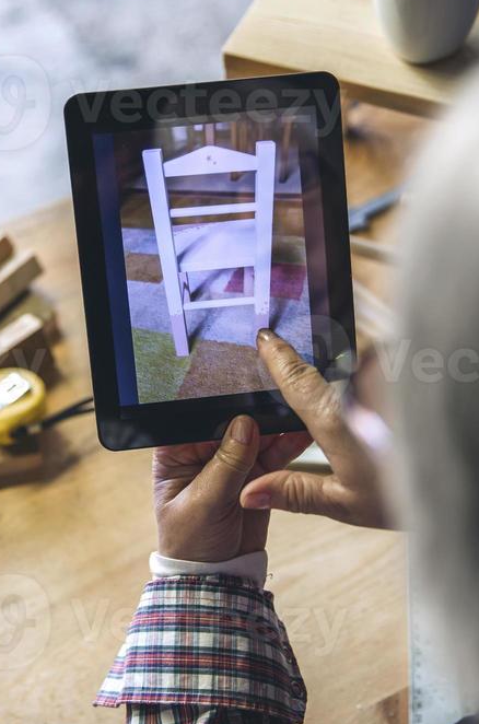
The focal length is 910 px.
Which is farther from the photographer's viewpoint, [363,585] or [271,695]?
[363,585]

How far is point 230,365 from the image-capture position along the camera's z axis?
0.64m

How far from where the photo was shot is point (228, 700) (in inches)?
22.7

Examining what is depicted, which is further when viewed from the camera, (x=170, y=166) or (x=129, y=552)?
(x=129, y=552)

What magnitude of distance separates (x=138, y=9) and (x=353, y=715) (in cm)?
157

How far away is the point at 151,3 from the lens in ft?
6.17

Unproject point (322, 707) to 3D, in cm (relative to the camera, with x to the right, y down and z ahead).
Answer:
(6, 26, 69)

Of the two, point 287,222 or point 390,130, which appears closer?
point 287,222

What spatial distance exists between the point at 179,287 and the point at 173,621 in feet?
0.74

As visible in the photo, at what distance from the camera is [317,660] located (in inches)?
28.0

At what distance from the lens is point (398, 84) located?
84 cm

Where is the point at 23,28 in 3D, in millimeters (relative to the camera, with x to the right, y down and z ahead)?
(-432, -666, 1820)

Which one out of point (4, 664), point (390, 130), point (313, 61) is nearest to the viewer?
point (4, 664)

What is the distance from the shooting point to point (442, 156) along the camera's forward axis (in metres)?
0.29

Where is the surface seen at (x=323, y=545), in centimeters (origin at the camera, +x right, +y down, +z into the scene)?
(7, 16, 77)

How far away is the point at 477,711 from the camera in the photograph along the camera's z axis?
405 mm

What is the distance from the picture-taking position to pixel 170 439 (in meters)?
0.64

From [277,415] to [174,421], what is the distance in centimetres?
7

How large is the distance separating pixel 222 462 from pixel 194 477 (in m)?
0.07

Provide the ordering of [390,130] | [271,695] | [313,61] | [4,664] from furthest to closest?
[390,130], [313,61], [4,664], [271,695]

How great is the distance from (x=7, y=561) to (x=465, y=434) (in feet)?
1.85

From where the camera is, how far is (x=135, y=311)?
24.4 inches

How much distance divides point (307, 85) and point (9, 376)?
1.29 feet
